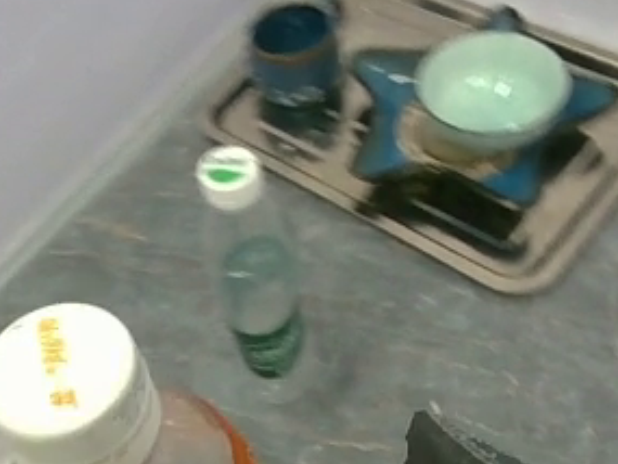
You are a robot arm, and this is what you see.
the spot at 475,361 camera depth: 62.6 cm
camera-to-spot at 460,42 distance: 73.2 cm
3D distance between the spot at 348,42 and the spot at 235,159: 41.8 cm
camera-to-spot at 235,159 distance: 45.5 cm
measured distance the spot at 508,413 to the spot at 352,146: 27.5 cm
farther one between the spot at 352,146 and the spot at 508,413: the spot at 352,146
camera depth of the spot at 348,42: 84.1 cm
